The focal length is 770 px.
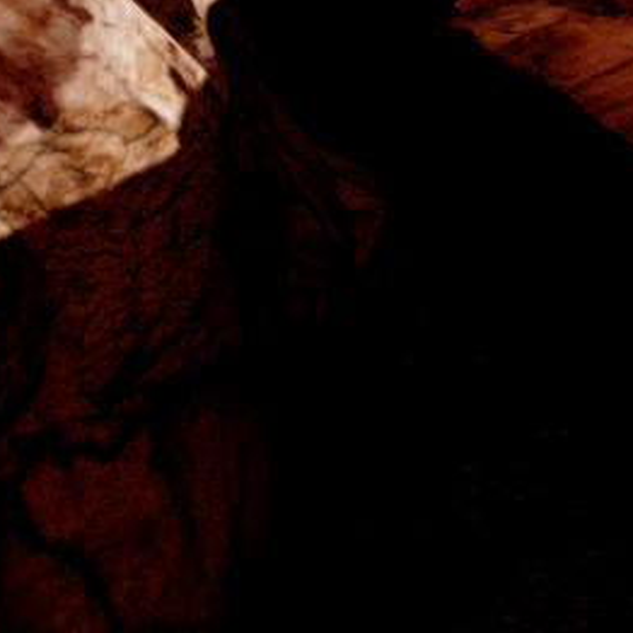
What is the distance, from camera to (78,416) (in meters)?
6.57

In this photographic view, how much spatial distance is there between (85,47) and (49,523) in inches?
157

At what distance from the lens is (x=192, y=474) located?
7351mm

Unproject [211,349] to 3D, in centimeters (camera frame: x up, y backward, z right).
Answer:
(-31, -797, -110)

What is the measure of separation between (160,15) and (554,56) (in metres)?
9.77

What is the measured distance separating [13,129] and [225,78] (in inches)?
119

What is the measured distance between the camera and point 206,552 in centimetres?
725

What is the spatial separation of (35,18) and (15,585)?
185 inches

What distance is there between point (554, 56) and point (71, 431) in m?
12.6

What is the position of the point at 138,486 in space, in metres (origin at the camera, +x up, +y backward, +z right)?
(-1.43, -6.80, -1.56)

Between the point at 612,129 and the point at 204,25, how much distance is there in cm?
935

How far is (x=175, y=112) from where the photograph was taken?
726 cm

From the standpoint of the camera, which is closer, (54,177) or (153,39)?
(54,177)

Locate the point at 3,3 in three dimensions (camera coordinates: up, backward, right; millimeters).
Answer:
(2808, -6281, -2819)

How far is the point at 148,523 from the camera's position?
22.3 feet

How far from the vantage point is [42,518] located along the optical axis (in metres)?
6.16

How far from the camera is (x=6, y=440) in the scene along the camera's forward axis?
6.07 m

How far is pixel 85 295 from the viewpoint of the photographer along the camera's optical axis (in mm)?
6557

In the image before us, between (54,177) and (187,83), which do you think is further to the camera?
(187,83)

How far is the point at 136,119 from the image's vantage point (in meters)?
6.67
